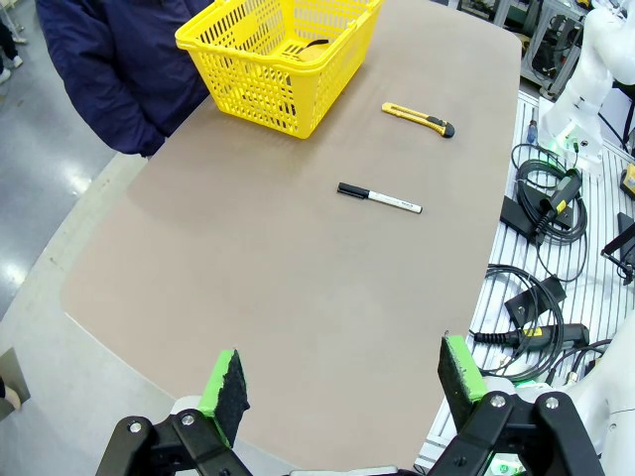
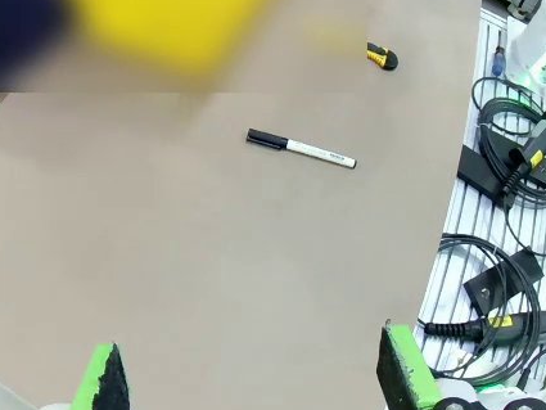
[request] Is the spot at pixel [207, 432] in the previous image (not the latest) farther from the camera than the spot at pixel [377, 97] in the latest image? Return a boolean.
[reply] false
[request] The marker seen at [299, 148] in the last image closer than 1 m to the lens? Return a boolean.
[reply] true
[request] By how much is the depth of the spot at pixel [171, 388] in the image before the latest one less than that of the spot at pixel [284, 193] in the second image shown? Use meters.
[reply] 0.110 m
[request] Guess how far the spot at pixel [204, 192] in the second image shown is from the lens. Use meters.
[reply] around 0.530 m
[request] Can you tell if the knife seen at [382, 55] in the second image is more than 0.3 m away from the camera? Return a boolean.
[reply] true
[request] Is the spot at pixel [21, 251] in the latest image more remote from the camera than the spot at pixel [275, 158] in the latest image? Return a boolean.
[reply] false
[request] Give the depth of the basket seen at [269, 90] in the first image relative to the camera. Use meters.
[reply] around 0.504 m
